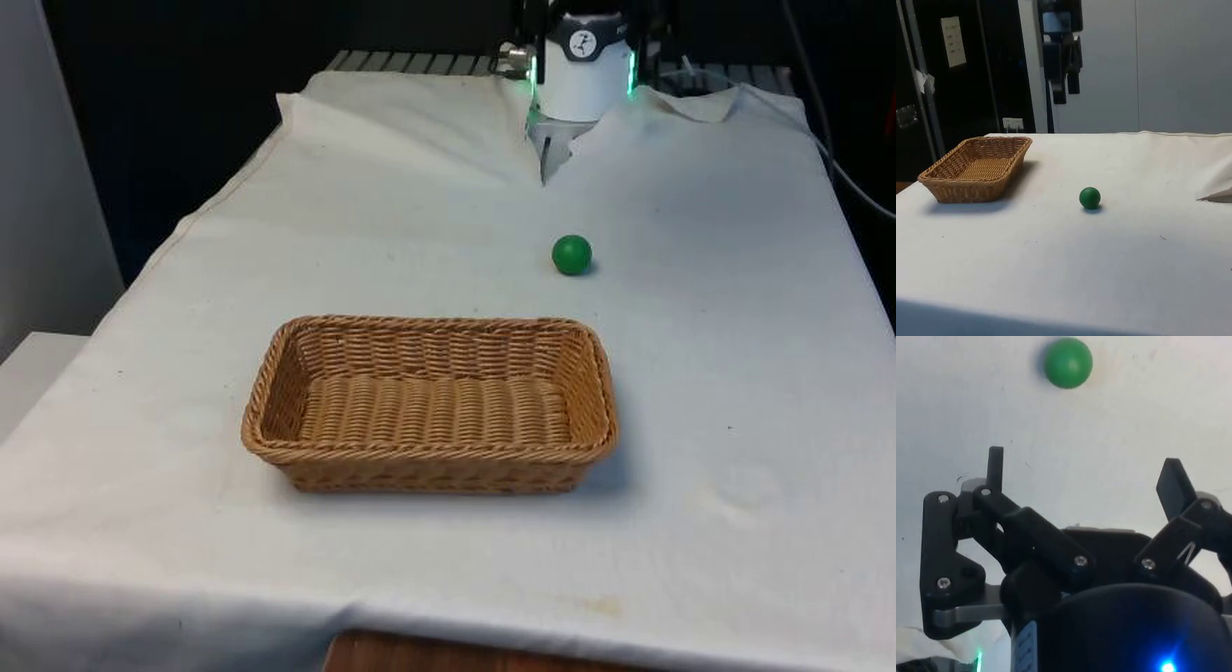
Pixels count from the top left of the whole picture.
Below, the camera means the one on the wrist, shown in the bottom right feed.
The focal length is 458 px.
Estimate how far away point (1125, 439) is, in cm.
48.9
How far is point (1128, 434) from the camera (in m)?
0.485
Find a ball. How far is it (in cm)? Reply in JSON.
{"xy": [1067, 362], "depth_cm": 39.8}
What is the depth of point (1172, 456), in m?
0.501
